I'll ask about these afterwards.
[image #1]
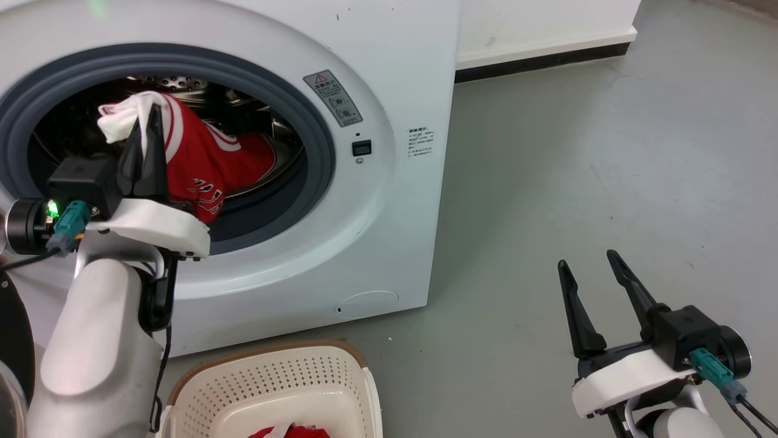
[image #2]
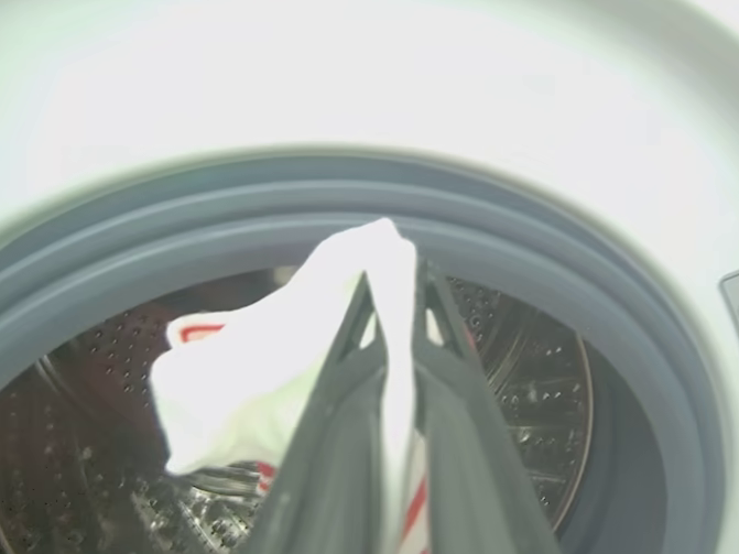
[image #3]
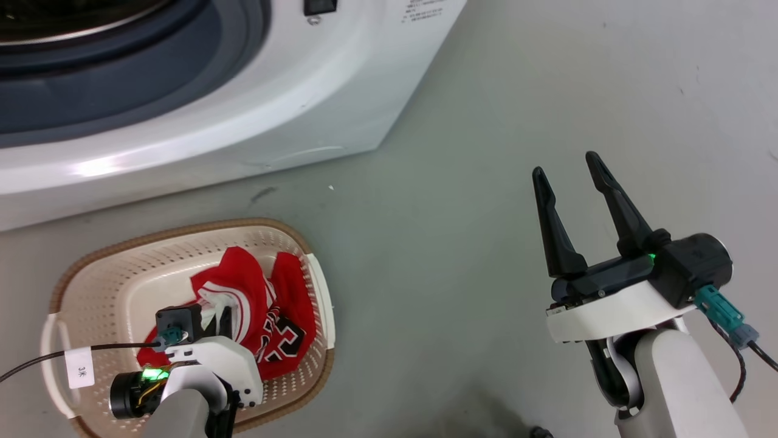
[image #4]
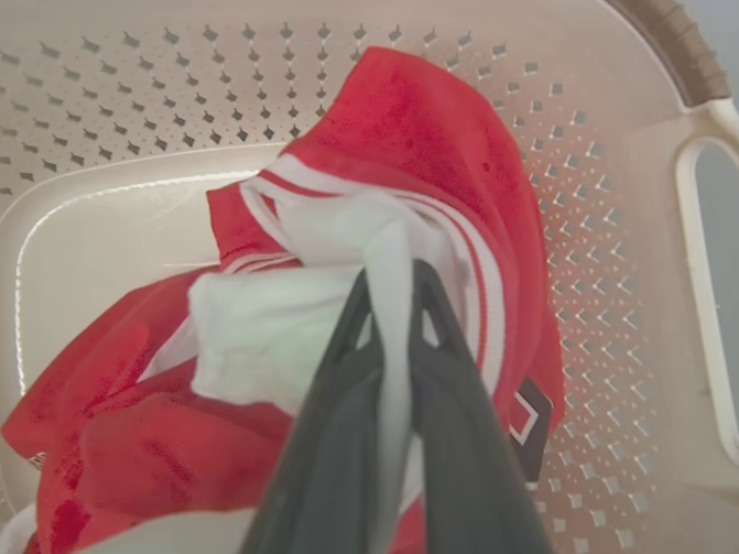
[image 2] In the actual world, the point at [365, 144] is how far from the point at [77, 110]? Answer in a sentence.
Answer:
I get 3.0 inches.
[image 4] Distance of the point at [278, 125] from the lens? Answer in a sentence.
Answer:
I'd say 9.8 inches.
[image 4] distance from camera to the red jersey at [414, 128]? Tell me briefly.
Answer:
Close to 6.1 inches.
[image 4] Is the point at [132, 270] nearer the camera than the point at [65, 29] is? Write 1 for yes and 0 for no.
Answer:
0
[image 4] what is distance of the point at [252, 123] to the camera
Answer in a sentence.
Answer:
The depth is 9.8 inches.
